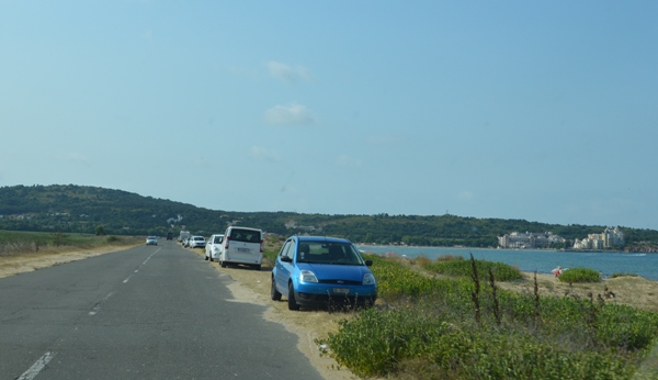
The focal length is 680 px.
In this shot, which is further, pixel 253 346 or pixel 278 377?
pixel 253 346

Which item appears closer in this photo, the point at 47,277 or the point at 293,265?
the point at 293,265

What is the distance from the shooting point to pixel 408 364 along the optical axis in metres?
8.16

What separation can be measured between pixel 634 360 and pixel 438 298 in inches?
315

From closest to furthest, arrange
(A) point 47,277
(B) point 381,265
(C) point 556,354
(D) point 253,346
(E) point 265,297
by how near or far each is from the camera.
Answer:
(C) point 556,354
(D) point 253,346
(E) point 265,297
(A) point 47,277
(B) point 381,265

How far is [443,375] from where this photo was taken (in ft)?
24.6

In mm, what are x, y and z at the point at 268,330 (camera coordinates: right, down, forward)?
(-1104, 2535, 12258)

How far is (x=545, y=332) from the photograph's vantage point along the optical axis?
29.8 ft

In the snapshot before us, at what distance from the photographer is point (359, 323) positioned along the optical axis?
9.67 meters

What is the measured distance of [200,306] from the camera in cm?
1548

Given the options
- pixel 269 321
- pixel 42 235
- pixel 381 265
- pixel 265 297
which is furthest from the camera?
pixel 42 235

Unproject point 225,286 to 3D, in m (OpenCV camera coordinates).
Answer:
(-3.39, 3.14, 22.09)

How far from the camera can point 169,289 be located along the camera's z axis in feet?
65.4

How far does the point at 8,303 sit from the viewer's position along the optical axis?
1478cm

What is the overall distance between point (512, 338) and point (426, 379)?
1100 mm

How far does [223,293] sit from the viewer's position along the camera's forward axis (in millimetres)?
19203

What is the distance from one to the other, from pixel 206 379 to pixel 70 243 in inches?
2598

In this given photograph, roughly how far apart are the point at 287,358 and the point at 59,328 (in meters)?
4.36

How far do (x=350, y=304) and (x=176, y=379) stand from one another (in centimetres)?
665

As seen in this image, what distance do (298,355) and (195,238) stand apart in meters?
65.0

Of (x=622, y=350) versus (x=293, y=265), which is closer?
(x=622, y=350)

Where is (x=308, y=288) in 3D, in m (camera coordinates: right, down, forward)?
(-0.43, 2.07, 14.26)

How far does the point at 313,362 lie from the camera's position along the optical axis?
9.35 meters
